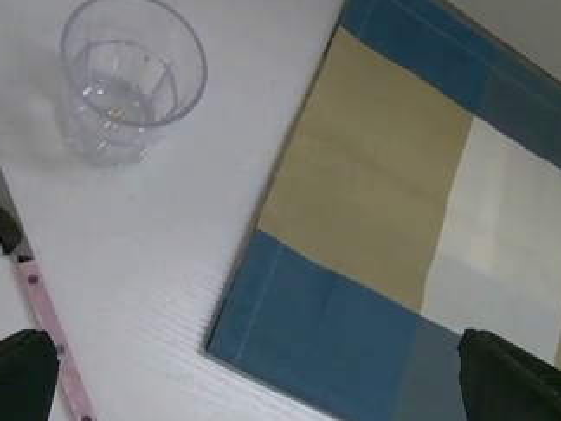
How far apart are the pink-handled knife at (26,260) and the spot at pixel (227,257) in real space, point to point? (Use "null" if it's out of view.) 131 mm
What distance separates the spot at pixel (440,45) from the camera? 602 mm
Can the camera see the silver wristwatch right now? no
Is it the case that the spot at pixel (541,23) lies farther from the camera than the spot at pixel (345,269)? yes
